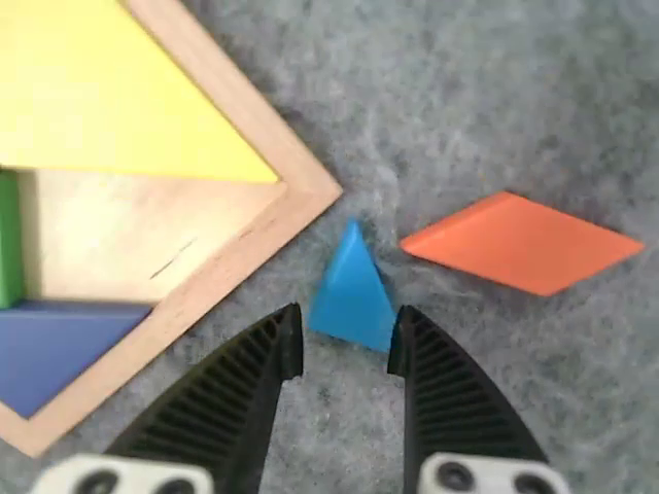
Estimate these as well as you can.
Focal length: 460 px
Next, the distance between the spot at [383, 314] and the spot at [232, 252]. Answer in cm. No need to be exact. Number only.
5

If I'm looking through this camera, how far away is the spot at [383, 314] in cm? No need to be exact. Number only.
14

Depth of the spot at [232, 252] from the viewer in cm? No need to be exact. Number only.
13

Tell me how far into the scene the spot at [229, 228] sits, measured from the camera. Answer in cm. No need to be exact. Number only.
13

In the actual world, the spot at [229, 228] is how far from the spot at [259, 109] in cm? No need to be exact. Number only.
3

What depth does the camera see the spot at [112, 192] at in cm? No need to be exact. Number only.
12

